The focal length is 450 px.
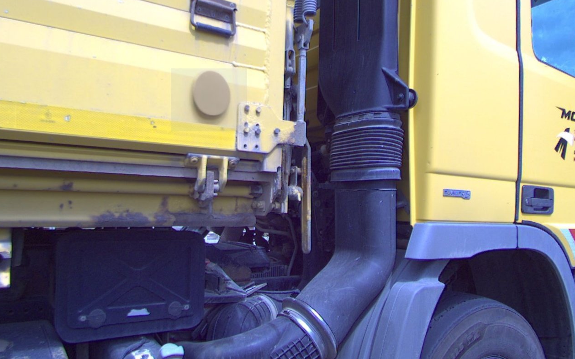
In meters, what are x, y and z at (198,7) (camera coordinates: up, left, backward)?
(0.42, 0.23, -1.13)

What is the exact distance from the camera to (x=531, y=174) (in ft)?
6.59

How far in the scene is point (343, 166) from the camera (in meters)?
1.67

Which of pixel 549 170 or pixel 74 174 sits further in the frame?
pixel 549 170

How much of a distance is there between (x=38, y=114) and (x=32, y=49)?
172mm

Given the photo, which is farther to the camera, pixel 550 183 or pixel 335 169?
pixel 550 183

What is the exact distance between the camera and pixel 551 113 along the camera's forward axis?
212cm

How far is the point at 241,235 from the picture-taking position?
10.7 feet

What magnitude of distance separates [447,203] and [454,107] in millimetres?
386

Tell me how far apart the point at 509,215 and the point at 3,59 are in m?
1.83

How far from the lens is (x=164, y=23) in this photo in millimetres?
1115

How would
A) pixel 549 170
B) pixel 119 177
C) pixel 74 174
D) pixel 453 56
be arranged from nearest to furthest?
pixel 74 174 < pixel 119 177 < pixel 453 56 < pixel 549 170

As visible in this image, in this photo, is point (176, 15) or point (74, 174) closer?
point (74, 174)

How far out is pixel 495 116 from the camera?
1.72 meters

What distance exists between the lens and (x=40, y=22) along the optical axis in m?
1.23

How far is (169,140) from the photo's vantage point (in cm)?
145

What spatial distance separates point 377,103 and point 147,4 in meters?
0.85

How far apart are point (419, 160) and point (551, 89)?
104 centimetres

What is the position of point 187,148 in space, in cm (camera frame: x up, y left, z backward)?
(10, 33, -146)

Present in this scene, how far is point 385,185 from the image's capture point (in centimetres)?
169

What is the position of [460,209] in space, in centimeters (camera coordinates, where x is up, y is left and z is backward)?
(-10, -59, -160)

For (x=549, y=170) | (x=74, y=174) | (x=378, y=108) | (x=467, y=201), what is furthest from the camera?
(x=549, y=170)

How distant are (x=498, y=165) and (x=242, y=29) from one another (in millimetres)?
1227
